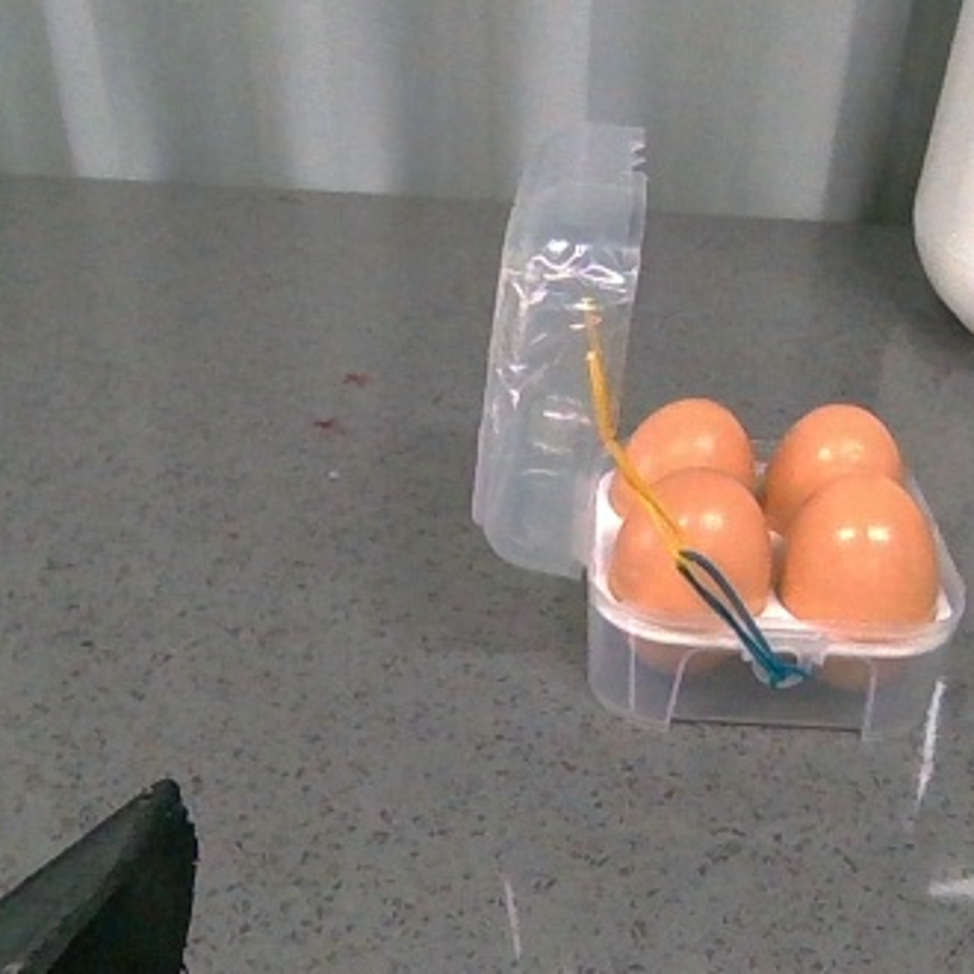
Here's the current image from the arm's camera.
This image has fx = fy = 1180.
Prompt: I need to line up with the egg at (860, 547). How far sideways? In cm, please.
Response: Probably 6.7 cm to the right.

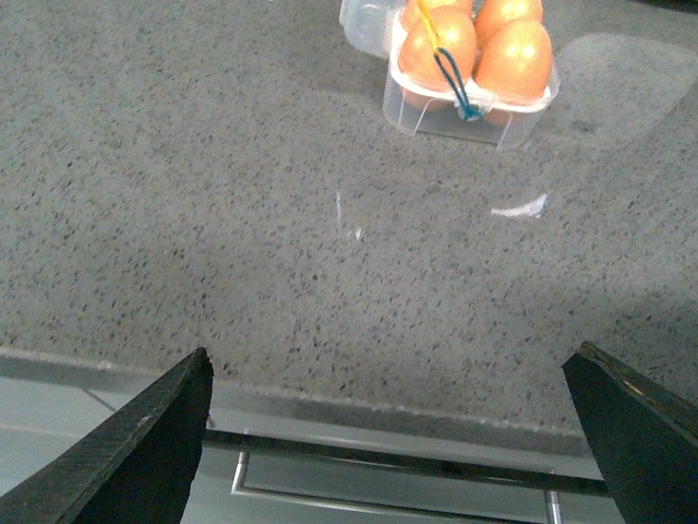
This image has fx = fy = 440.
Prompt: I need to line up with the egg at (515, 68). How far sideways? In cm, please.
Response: Probably 8.3 cm to the right.

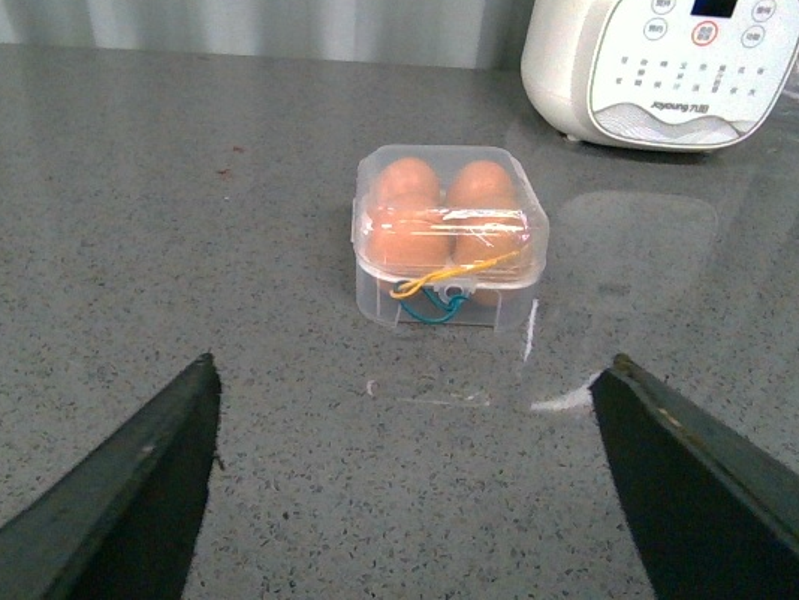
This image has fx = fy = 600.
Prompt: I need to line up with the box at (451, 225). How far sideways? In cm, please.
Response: Probably 4.1 cm to the right.

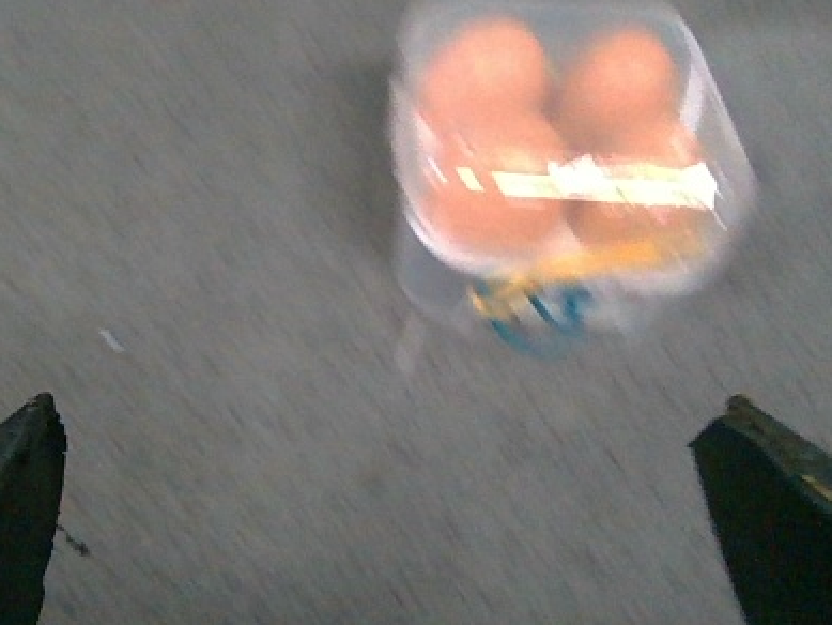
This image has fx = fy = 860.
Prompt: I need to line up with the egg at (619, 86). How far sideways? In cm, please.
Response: Probably 9.2 cm to the right.

